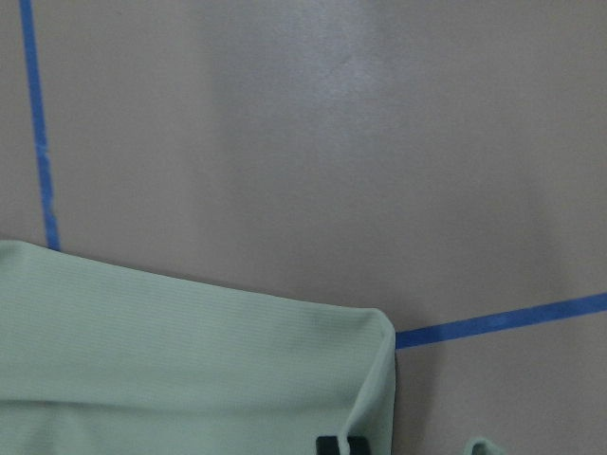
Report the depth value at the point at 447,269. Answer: Its depth is about 26.9 cm.
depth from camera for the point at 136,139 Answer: I'd estimate 31.0 cm.
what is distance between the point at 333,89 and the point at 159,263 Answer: Straight line: 16.5 cm.
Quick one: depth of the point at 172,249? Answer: Estimated at 29.7 cm.
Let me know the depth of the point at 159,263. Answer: The depth is 29.8 cm.
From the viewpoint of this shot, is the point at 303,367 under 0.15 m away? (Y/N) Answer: N.
